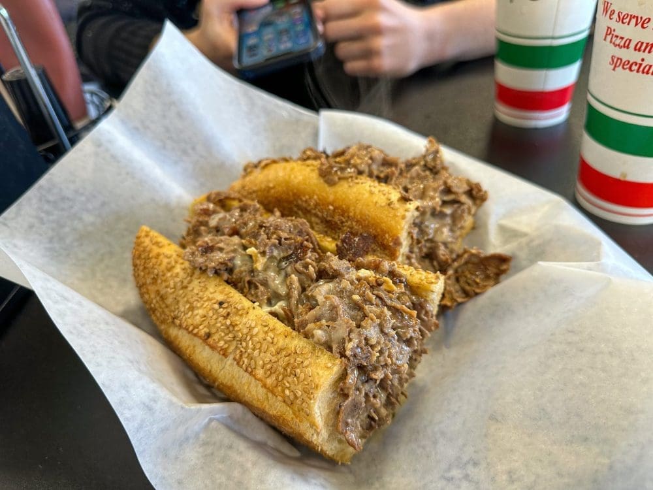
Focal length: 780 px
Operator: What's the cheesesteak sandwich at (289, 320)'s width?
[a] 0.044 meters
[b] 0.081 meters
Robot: [b]
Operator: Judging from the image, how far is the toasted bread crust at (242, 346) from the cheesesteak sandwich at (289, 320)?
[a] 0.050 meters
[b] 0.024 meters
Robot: [b]
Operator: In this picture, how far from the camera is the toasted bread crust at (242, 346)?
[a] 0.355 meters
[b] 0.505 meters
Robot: [a]
